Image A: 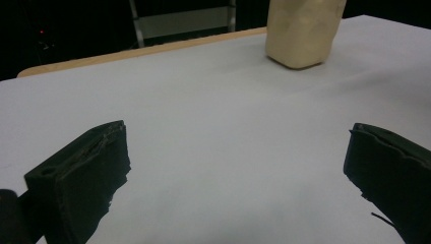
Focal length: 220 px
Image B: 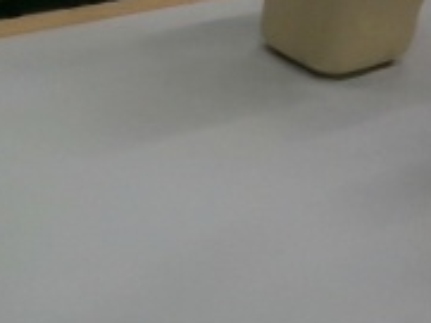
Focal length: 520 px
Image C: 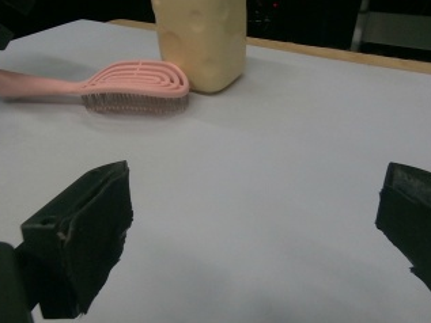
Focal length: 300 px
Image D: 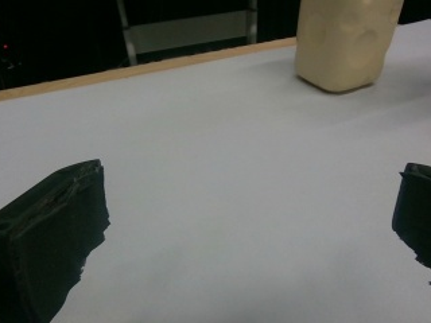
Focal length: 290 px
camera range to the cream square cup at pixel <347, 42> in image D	28.9 centimeters
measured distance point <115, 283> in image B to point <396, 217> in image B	12.8 centimeters
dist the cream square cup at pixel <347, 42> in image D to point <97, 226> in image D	29.7 centimeters
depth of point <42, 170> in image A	5.5 centimeters
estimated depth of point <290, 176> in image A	18.2 centimeters
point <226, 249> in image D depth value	17.5 centimeters
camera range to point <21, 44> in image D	150.2 centimeters
